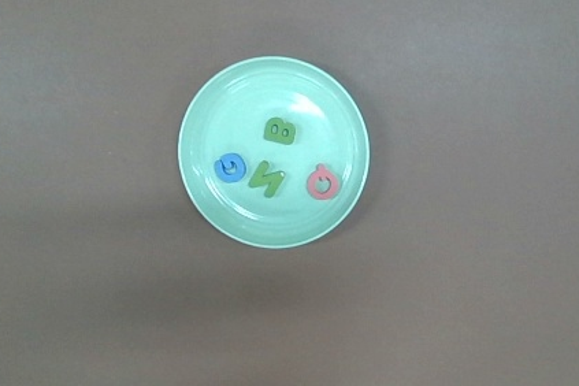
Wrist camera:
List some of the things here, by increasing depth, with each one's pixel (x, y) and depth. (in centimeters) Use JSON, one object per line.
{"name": "blue letter", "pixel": [230, 167], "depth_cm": 56.8}
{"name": "mint green plate", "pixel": [274, 152], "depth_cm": 57.0}
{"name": "pink letter", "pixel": [322, 184], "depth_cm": 57.1}

